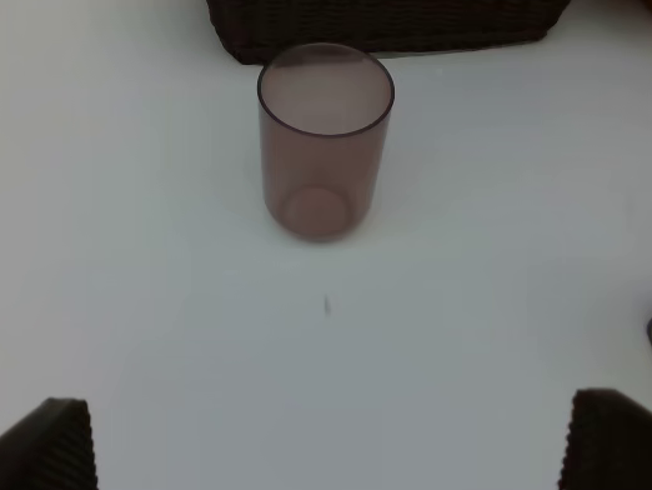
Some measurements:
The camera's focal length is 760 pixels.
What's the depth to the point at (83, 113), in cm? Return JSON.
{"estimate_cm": 48.3}
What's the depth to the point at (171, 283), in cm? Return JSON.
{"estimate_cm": 41.2}
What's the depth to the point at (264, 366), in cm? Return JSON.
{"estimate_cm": 38.5}
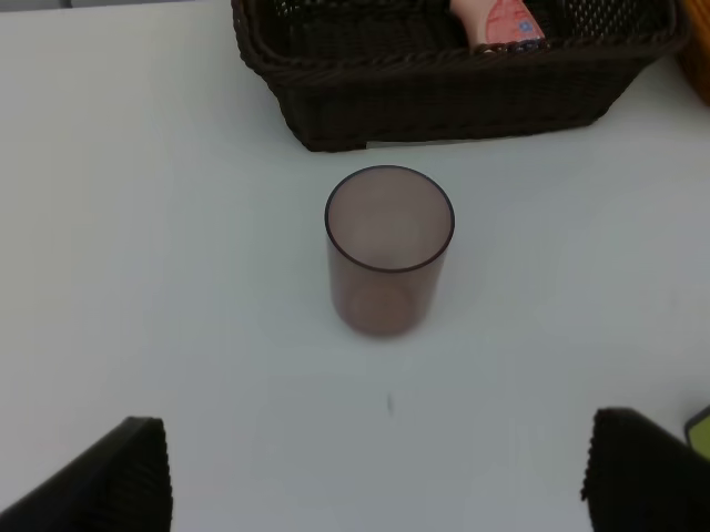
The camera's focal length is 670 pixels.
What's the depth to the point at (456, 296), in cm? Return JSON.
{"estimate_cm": 43.9}
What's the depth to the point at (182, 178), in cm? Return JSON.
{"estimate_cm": 48.0}
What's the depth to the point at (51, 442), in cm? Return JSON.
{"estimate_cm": 38.0}
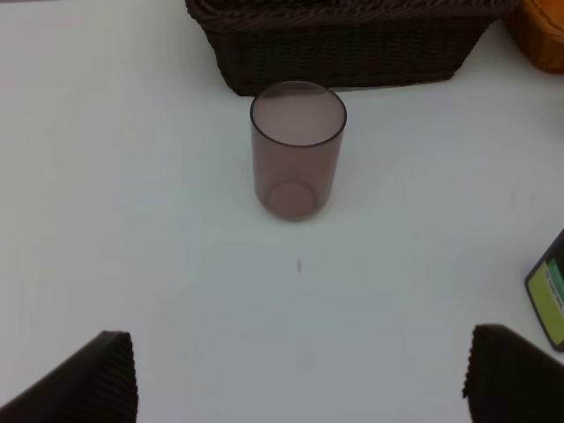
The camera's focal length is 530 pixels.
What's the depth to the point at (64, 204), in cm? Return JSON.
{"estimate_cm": 43.5}
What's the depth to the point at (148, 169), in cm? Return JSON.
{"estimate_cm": 46.2}
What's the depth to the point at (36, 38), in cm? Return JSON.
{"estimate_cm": 56.1}
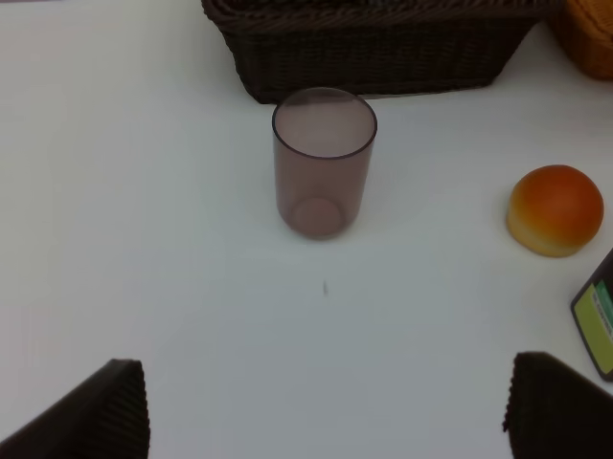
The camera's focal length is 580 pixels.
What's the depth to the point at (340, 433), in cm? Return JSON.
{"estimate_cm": 34.7}
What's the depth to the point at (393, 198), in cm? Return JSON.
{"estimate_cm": 46.4}
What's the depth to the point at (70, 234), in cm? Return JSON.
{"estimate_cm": 42.8}
